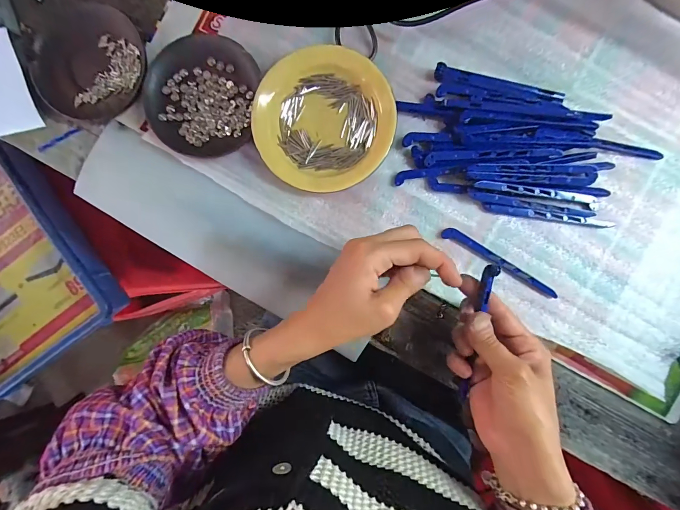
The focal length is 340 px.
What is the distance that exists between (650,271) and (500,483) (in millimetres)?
241

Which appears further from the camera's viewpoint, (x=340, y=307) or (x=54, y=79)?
(x=54, y=79)

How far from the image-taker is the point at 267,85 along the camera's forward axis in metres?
0.335

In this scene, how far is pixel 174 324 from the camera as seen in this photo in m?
0.933

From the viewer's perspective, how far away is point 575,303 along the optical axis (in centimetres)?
33.4

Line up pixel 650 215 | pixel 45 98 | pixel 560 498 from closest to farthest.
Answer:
pixel 560 498
pixel 650 215
pixel 45 98

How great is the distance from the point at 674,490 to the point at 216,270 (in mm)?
497

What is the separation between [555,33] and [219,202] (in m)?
0.363

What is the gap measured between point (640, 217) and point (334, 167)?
0.296 metres

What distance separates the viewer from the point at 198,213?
0.354m

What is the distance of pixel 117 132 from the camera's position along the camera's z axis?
354 millimetres

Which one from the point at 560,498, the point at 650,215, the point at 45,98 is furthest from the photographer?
the point at 45,98

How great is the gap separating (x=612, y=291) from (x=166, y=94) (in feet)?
1.564

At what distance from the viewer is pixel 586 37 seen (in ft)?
1.058

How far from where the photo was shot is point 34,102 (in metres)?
0.358

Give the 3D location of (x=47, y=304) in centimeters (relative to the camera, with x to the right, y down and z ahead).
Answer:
(-45.6, 7.7, 53.6)

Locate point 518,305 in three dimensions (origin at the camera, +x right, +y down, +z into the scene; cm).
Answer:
(17.5, 4.9, 33.5)

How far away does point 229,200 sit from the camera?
1.155ft

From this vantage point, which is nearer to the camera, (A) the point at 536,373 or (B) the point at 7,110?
(A) the point at 536,373

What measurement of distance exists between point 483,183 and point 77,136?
0.422m

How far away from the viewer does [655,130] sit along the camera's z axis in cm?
32.4

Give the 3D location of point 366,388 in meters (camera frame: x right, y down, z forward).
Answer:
(0.032, 0.164, 0.421)

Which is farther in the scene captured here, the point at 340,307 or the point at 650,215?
the point at 650,215
